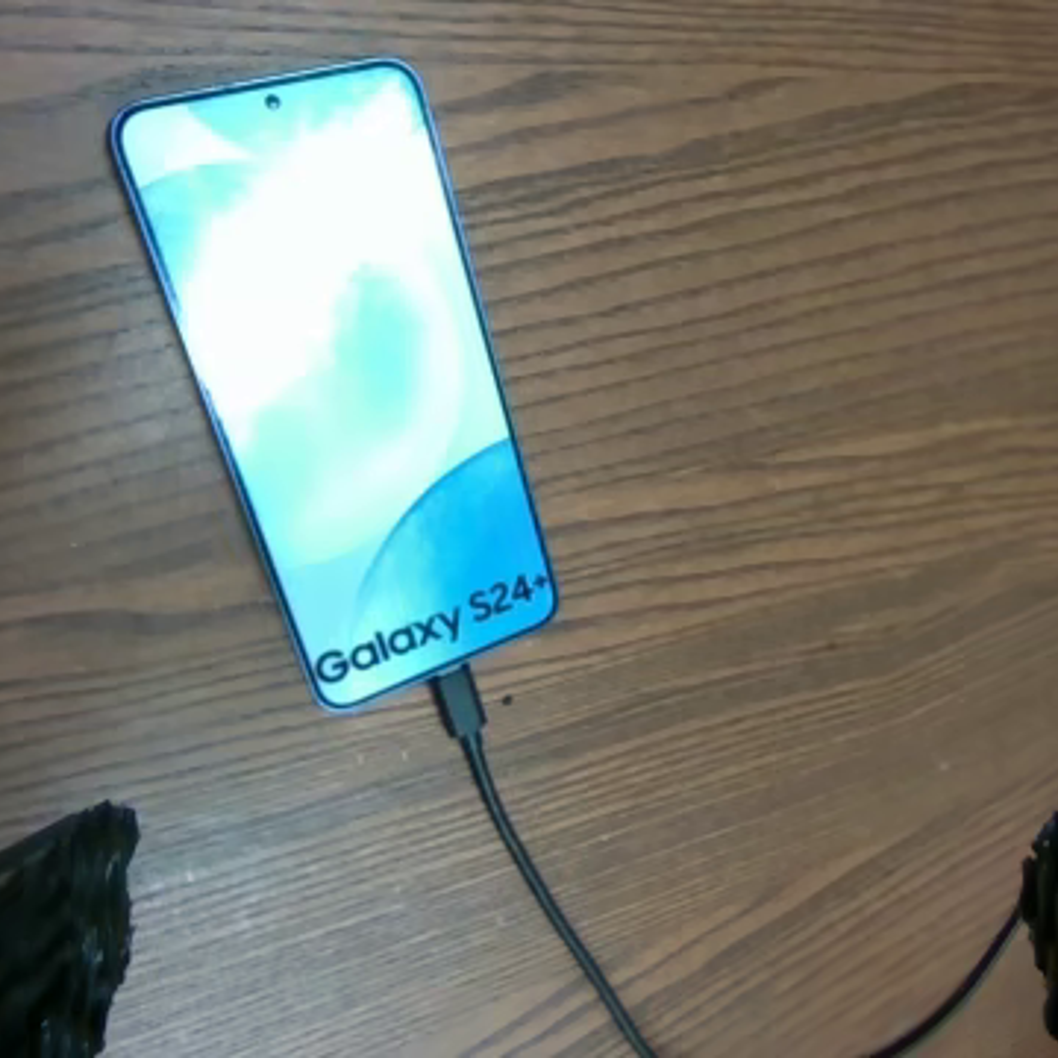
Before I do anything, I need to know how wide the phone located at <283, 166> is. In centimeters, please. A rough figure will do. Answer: About 7cm
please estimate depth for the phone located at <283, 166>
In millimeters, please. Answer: About 228mm
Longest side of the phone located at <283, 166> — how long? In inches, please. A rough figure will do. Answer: About 6in
